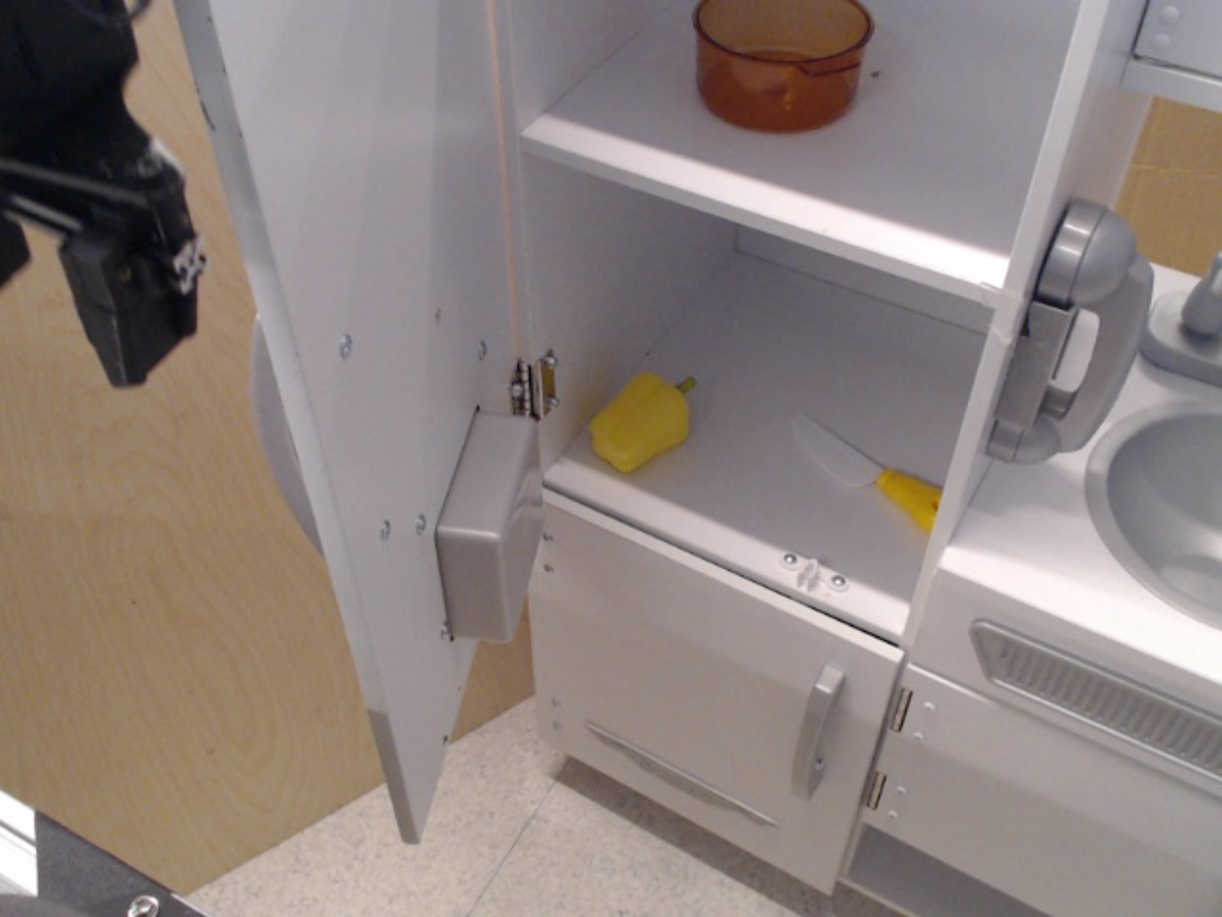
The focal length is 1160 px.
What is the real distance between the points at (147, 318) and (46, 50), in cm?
6.6
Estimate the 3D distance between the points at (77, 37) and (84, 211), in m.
0.037
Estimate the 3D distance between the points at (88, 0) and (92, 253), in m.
0.054
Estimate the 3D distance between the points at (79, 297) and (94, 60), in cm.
5.2
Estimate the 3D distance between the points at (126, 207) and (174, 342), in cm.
6.3
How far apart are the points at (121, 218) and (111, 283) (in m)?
0.015
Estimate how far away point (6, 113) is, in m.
0.242
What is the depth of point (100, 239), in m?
0.252
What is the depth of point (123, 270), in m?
0.256
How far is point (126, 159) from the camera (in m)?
0.247
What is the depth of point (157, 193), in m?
0.241
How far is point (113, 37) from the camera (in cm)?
26.0
